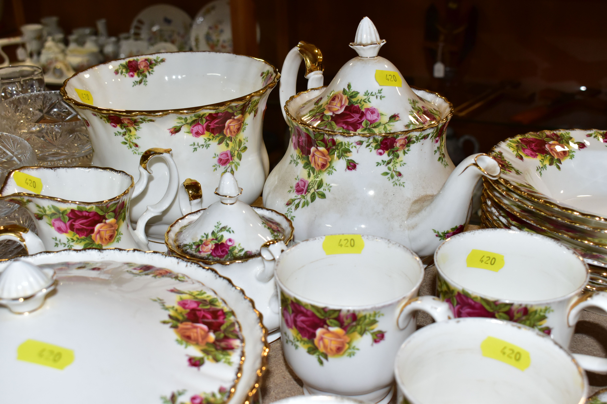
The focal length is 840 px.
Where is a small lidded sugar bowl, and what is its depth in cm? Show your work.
Location: (236, 245)
Edges: (204, 209), (278, 335)
Apparent span = √((278 − 204)² + (335 − 209)²) = 146 px
Physical span ≈ 12.6 cm
Distance = focal length × physical span / apparent span = 840 × 12.6 / 146 = 72.5 cm
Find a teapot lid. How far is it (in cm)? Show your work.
Location: (368, 94)
Edges: (304, 103), (437, 108)
Apparent span = √((437 − 304)² + (108 − 103)²) = 133 px
Physical span ≈ 12.4 cm
Distance = focal length × physical span / apparent span = 840 × 12.4 / 133 = 78.3 cm
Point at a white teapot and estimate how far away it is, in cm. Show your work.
Location: (370, 153)
Edges: (283, 69), (456, 233)
Apparent span = √((456 − 283)² + (233 − 69)²) = 238 px
Physical span ≈ 21.6 cm
Distance = focal length × physical span / apparent span = 840 × 21.6 / 238 = 76.2 cm
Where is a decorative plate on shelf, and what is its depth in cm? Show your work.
Location: (162, 26)
Edges: (132, 22), (189, 29)
Apparent span = √((189 − 132)² + (29 − 22)²) = 57 px
Physical span ≈ 11.5 cm
Distance = focal length × physical span / apparent span = 840 × 11.5 / 57 = 169.5 cm
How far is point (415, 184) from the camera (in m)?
0.76
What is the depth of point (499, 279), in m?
0.73
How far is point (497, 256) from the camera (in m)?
0.71
